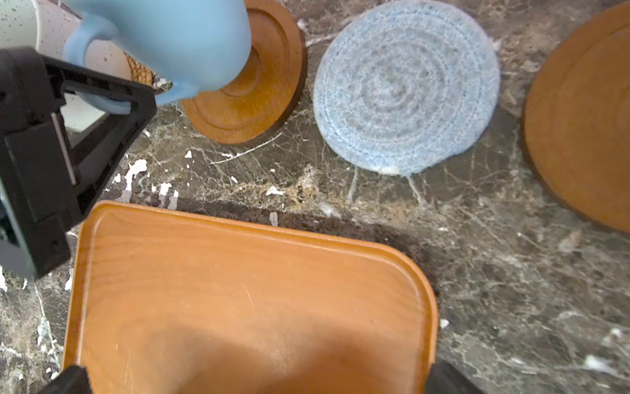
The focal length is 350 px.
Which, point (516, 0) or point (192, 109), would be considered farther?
point (192, 109)

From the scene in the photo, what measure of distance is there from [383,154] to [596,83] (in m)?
0.106

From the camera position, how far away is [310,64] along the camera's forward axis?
0.845 feet

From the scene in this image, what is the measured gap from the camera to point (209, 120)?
0.888ft

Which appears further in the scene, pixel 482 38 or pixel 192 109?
pixel 192 109

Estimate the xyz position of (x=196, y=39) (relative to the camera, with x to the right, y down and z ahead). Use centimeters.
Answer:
(-6.3, -7.8, 17.6)

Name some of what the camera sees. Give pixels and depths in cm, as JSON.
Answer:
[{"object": "wooden coaster", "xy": [262, 87], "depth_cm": 25.9}]

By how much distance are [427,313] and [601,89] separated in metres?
0.138

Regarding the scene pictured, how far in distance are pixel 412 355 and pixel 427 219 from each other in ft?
0.245

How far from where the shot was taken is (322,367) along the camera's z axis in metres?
0.239

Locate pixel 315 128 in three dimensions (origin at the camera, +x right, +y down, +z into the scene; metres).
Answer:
(-0.002, -0.046, 0.253)

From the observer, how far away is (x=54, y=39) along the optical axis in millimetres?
221

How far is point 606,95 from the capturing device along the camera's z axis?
7.91 inches

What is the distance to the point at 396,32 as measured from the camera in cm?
23.4

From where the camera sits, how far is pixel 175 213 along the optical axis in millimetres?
269

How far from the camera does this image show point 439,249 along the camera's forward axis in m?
0.226

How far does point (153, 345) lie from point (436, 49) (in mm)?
295
